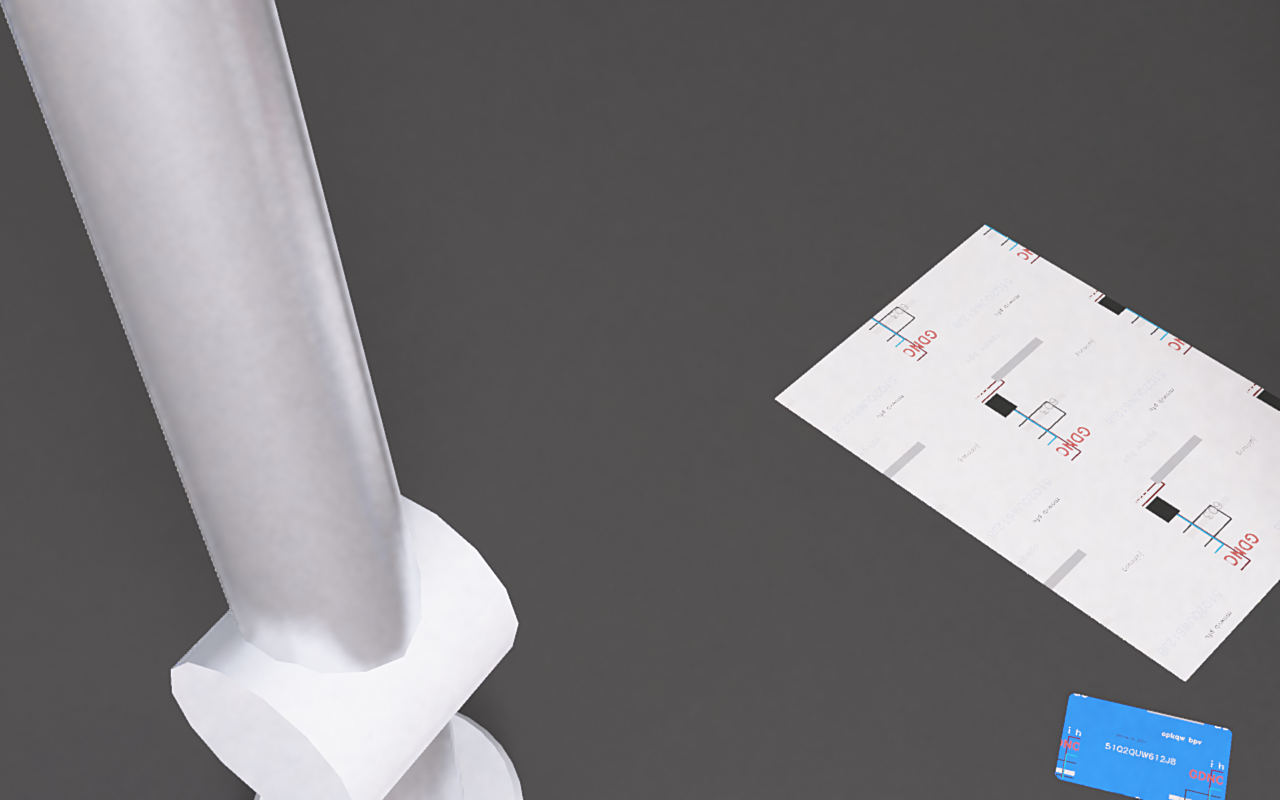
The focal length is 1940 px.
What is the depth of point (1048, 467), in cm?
115.2
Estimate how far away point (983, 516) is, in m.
1.13
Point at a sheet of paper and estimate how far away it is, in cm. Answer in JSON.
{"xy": [1067, 443], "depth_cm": 116.4}
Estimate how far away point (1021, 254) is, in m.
1.27
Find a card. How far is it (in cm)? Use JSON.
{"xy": [1142, 752], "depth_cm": 102.4}
